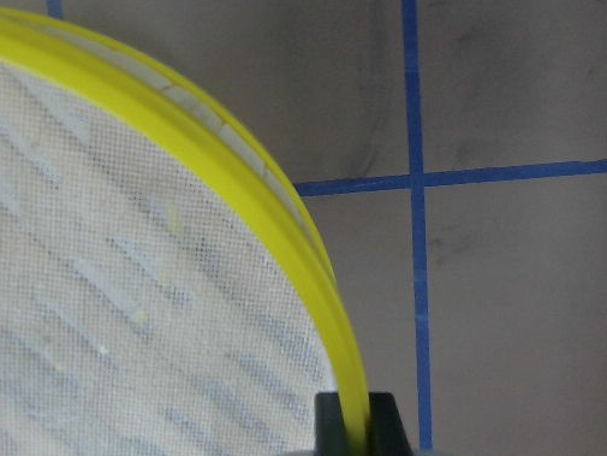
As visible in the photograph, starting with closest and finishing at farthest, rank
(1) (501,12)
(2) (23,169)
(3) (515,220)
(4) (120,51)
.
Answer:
(4) (120,51)
(2) (23,169)
(1) (501,12)
(3) (515,220)

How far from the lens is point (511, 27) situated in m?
0.371

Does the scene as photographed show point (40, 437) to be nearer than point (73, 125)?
No

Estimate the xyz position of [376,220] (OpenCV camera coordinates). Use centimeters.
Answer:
(5.3, -0.5, 39.9)

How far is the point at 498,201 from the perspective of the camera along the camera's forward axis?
0.394 meters

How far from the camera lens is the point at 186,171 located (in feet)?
0.441

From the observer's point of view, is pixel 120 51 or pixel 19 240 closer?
pixel 120 51

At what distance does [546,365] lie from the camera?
0.417 meters

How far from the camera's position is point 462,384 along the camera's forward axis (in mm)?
422

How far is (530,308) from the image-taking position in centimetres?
40.9

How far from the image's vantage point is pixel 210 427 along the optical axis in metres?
0.166

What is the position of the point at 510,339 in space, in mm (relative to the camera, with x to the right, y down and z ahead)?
(155, 84, 414)

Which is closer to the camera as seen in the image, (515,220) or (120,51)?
(120,51)

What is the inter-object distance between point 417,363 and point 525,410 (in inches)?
3.65

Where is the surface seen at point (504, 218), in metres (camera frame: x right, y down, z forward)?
(0.144, -0.007, 0.397)

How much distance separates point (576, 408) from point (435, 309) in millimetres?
137

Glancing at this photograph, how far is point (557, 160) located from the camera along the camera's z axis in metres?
0.388

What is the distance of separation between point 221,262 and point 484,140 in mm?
291

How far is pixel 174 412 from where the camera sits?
0.166 m

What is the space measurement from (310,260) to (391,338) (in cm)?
30.8

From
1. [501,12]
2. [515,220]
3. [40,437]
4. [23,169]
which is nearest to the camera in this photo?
[23,169]

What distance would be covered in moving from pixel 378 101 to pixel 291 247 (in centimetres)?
28.2

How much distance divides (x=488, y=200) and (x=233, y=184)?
314mm
